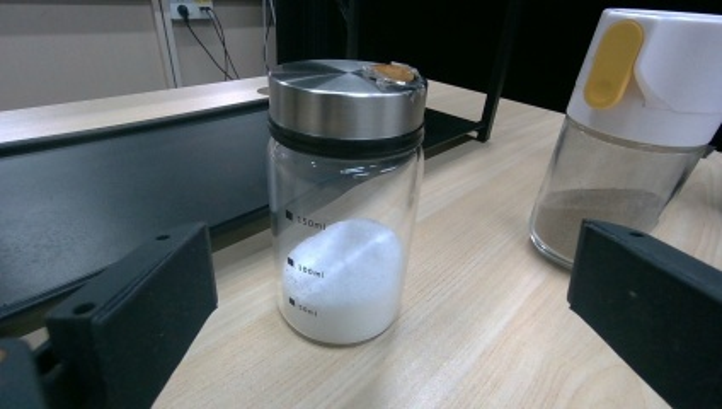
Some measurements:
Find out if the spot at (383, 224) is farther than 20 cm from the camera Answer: No
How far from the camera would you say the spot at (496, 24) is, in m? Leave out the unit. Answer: 0.840
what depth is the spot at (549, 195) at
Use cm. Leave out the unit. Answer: 17.2
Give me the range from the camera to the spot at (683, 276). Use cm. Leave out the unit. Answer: 6.1
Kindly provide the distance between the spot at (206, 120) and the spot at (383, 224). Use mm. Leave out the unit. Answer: 267
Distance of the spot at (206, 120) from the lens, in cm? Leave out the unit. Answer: 32.2
